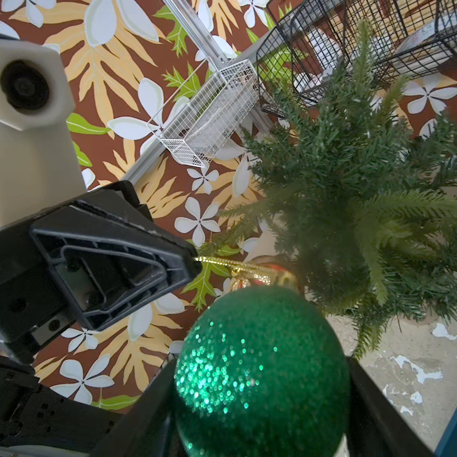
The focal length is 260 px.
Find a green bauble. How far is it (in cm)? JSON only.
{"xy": [262, 376], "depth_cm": 6.7}
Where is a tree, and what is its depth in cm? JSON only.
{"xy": [381, 242], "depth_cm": 22.4}
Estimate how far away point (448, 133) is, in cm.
22.7
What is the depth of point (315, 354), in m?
0.071
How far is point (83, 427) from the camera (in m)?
0.416
